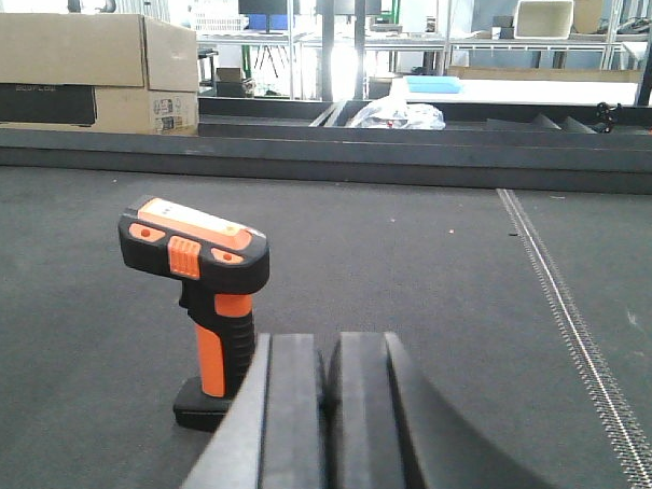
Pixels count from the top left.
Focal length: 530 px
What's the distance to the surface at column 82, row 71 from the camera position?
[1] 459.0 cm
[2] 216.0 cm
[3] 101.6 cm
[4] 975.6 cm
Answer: 3
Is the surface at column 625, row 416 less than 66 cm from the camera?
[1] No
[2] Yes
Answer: 2
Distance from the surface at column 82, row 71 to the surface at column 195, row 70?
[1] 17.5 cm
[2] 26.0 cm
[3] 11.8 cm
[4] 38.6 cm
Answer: 2
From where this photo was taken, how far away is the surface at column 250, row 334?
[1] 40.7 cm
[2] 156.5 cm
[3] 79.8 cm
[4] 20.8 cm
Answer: 1
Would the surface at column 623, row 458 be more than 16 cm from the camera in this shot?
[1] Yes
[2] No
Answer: 1
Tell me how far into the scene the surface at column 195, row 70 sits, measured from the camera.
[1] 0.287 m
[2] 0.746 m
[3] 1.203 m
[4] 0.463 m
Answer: 3
